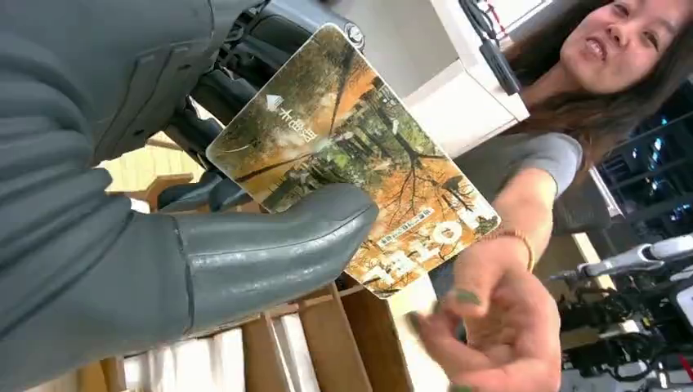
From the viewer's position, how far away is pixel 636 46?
1.755 feet

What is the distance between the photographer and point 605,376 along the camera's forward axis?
148.9cm

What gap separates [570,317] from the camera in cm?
167.6

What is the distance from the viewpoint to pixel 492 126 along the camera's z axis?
19.04 inches

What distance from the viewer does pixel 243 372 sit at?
0.23 meters

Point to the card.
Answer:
(359,163)

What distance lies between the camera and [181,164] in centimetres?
33.6

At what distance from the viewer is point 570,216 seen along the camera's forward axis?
81.0 cm
